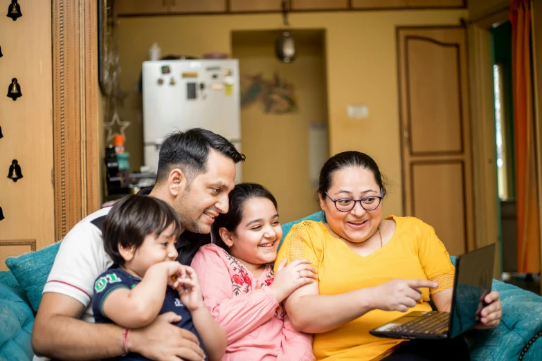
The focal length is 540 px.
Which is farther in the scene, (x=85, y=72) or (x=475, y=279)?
(x=85, y=72)

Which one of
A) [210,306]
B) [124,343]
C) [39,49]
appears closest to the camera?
[124,343]

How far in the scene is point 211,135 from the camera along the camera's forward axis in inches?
68.3

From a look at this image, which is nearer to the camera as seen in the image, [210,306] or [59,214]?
[210,306]

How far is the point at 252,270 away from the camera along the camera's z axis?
177 centimetres

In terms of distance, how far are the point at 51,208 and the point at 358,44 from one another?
3694mm

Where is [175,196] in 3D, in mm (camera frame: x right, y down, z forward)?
(-289, 47, 1636)

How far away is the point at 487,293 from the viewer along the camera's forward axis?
57.2 inches

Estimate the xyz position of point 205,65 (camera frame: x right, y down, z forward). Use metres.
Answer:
(-0.58, -1.01, 4.75)

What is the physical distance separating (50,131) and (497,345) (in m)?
2.37

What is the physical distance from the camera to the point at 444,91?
553 centimetres

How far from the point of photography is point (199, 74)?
475 centimetres

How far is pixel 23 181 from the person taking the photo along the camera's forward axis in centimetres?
288

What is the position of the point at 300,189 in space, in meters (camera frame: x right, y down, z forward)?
(0.34, 0.10, 6.27)

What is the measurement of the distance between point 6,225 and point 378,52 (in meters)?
3.98

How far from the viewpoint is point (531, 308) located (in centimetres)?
153

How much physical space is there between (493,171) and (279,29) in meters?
2.55

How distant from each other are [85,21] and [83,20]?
0.01 metres

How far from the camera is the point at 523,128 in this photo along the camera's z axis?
15.1ft

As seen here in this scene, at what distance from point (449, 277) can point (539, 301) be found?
0.90 feet

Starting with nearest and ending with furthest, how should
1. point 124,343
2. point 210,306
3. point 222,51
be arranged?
point 124,343
point 210,306
point 222,51

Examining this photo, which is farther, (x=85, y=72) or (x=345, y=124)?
(x=345, y=124)

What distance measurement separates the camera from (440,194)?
5.48 meters
